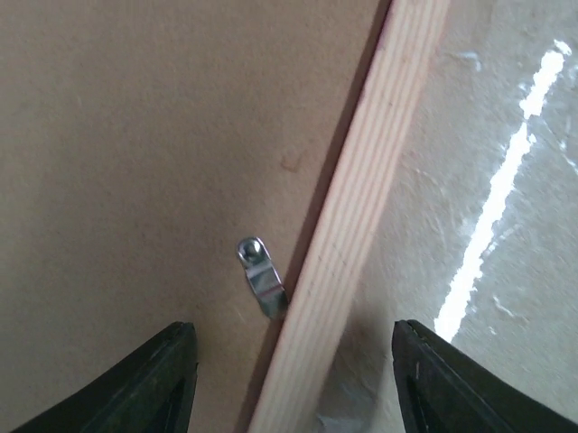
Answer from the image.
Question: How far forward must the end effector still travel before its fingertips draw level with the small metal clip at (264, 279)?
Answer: 1.2 cm along the approach axis.

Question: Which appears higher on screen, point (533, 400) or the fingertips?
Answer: The fingertips are higher in the camera image.

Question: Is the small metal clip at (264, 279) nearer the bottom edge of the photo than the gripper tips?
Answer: No.

